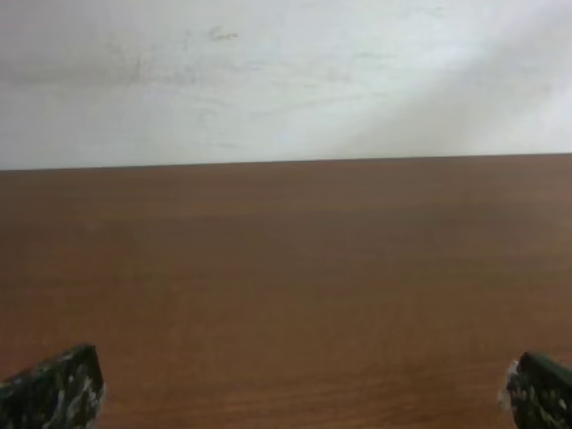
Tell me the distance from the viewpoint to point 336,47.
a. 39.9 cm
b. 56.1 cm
b
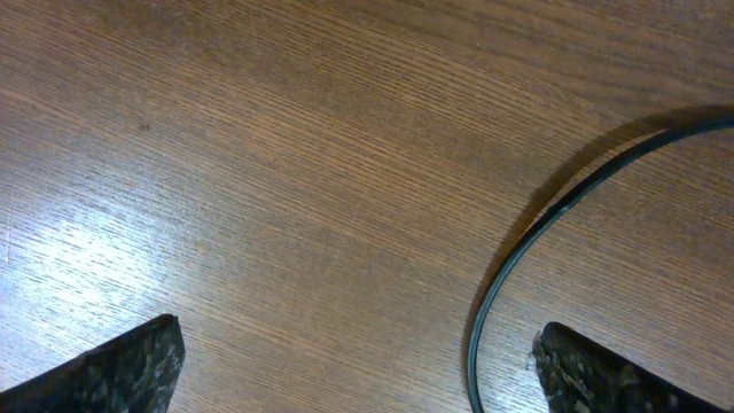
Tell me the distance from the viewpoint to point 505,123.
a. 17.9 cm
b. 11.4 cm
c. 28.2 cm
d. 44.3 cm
a
